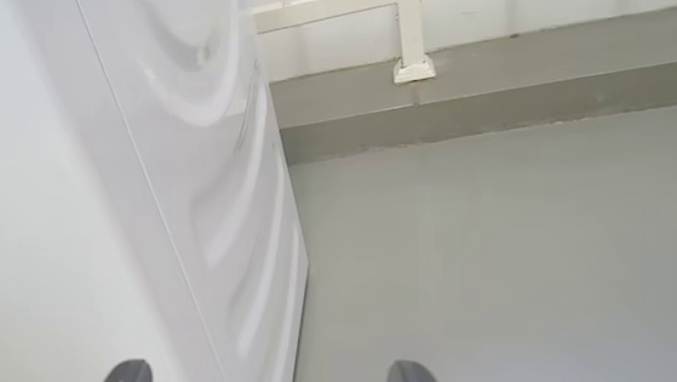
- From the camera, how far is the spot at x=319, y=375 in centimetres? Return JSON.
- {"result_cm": 59.5}
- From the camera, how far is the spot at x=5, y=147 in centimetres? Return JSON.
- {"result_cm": 25.2}
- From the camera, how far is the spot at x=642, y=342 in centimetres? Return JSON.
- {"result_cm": 56.6}
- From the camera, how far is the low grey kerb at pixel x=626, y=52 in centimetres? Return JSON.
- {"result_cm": 100.7}
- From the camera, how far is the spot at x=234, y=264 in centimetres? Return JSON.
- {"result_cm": 44.4}
